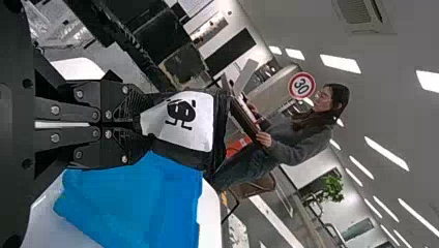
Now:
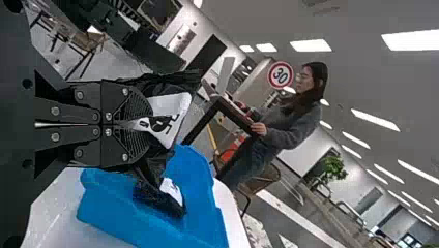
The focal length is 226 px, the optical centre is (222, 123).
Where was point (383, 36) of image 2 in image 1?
[418, 73]
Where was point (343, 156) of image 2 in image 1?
[344, 179]
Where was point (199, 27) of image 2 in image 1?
[233, 17]
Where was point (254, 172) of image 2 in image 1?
[249, 177]
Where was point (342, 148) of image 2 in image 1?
[345, 171]
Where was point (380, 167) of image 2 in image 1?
[378, 200]
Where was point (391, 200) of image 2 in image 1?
[381, 236]
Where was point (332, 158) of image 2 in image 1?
[333, 179]
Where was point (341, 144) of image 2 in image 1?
[345, 167]
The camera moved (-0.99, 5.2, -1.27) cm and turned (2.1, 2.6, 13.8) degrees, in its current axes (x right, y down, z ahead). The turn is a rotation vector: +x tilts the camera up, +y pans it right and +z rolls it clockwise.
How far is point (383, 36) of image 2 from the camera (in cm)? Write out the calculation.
In image 1: (418, 73)
Lens distortion: small
Corrected for the turn = (418, 73) rotated by (-2.1, -2.6, -13.8) degrees = (383, 41)
Parallax in y = 41 - 36 = 5 px, too small to triangulate
Depth by eye: about 257.1 cm
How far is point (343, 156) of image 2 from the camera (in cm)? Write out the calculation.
In image 1: (344, 179)
Lens distortion: small
Corrected for the turn = (344, 179) rotated by (-2.1, -2.6, -13.8) degrees = (343, 157)
Parallax in y = 157 - 156 = 1 px, too small to triangulate
Depth by eye: about 617.2 cm
